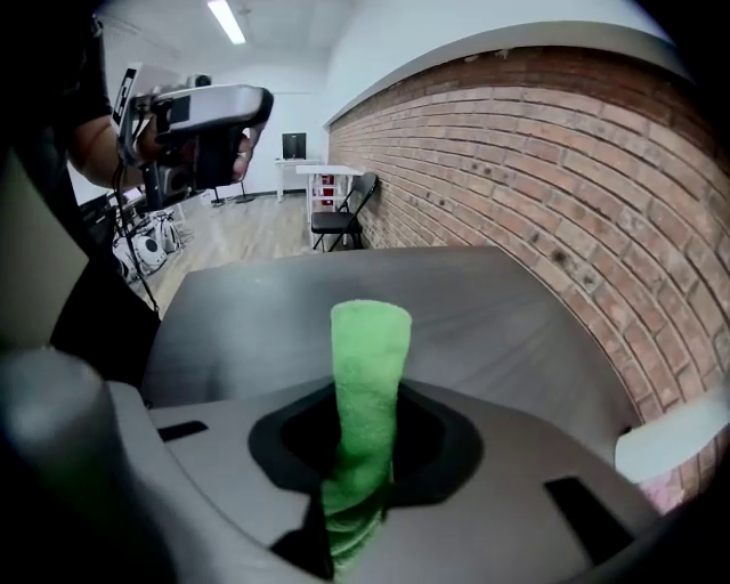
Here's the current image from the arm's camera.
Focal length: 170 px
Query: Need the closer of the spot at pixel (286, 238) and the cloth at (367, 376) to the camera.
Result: The cloth at (367, 376)
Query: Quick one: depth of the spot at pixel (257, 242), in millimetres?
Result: 1755 millimetres
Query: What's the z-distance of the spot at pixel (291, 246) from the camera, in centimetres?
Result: 171.7 centimetres
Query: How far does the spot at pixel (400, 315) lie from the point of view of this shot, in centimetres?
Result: 9.4 centimetres
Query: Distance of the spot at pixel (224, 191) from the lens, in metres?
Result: 2.808 metres
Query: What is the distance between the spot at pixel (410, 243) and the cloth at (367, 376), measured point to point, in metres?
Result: 0.956 metres
